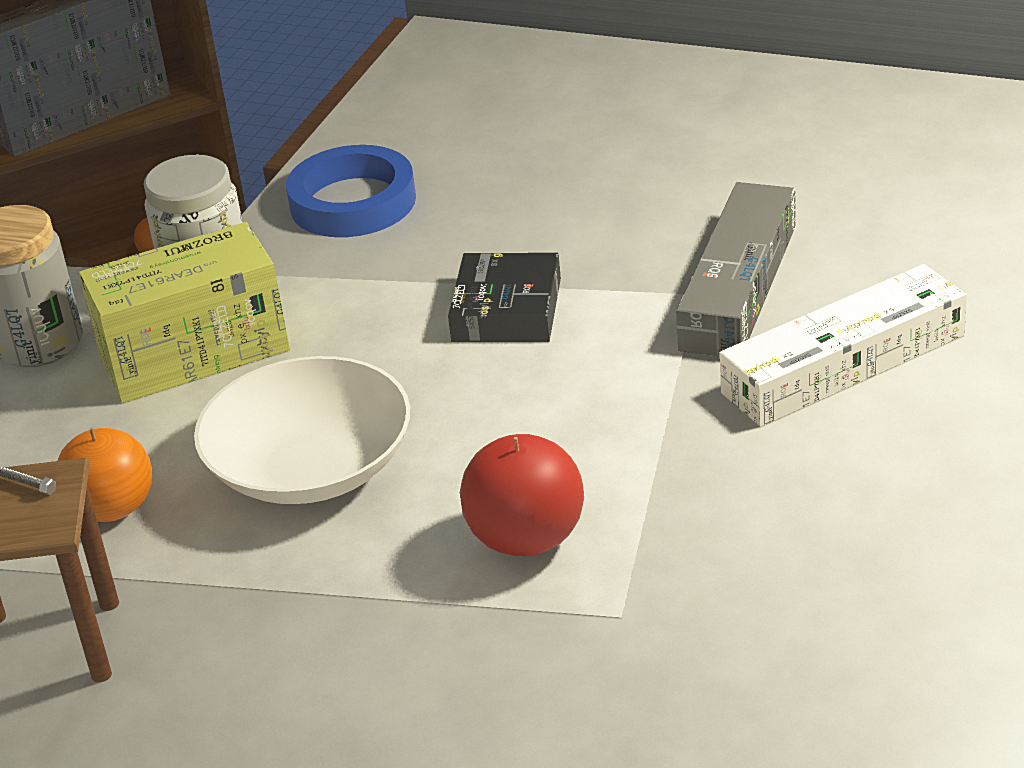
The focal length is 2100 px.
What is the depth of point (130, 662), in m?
1.327
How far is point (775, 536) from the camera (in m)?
1.368
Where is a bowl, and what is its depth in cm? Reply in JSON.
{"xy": [303, 428], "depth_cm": 149.5}
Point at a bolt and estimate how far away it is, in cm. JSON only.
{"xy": [40, 484], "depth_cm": 127.8}
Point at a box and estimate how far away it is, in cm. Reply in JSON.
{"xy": [842, 344], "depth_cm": 146.4}
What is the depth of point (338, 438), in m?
1.483
